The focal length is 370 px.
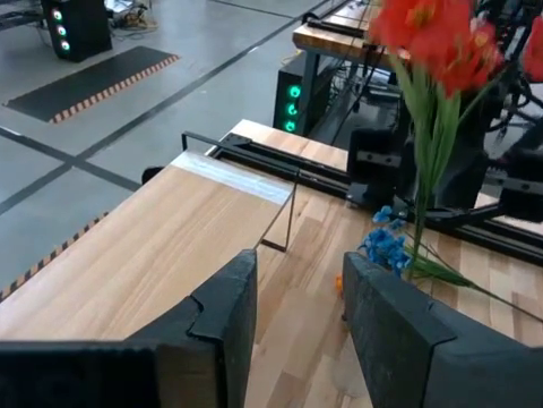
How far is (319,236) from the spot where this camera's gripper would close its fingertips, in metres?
0.59

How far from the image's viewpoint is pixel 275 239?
26.67 inches

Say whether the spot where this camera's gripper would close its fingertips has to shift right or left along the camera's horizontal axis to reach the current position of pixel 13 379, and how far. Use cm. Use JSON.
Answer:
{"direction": "left", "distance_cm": 3.5}

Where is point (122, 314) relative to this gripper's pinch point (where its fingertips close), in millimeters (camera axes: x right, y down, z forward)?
(-165, 95, 270)

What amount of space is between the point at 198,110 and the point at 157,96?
0.37m

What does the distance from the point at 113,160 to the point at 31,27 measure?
7.976 feet

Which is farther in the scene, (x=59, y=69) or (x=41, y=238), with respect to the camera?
(x=59, y=69)

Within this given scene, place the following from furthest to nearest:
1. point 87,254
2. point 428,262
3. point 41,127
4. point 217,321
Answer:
point 41,127 > point 428,262 > point 87,254 > point 217,321

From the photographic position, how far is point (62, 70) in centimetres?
297.9

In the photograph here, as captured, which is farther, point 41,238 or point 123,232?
point 41,238

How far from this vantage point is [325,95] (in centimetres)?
232.2

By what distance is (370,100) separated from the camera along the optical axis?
8.422 ft

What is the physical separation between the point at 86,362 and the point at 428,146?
0.834 feet

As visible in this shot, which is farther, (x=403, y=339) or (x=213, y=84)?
(x=213, y=84)

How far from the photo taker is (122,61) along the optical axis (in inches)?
125.80

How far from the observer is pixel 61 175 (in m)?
2.04

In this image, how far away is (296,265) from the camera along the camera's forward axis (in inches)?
25.19

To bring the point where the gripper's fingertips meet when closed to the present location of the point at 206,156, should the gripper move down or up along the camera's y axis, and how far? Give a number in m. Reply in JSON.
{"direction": "up", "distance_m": 0.097}

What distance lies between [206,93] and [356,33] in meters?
1.53

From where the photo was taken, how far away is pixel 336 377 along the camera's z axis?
49.7cm

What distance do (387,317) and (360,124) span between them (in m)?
2.57

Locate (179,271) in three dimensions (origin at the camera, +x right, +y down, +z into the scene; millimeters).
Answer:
(-108, 79, 427)

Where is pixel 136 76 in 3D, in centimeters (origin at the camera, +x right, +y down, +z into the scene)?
(-111.6, -105.0, 301.7)

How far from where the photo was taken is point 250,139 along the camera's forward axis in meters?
0.89

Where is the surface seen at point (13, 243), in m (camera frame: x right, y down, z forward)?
(-1.190, 0.180, 1.668)

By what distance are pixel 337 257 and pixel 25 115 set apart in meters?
2.62

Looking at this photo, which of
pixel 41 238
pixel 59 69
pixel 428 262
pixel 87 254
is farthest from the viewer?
pixel 59 69
